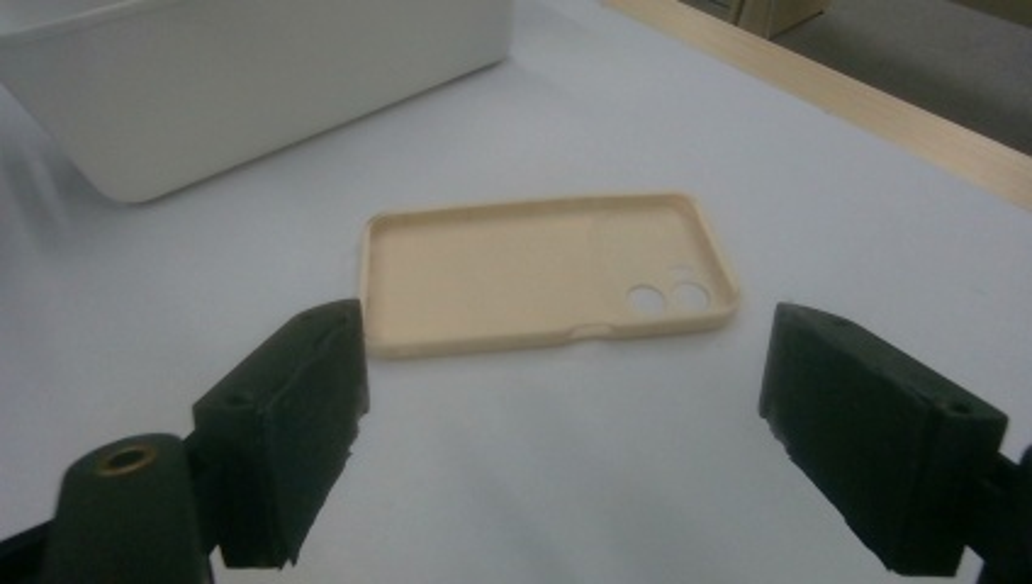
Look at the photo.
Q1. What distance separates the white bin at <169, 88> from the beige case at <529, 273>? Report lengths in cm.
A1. ~19.1 cm

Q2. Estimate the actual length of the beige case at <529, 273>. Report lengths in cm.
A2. ~17.0 cm

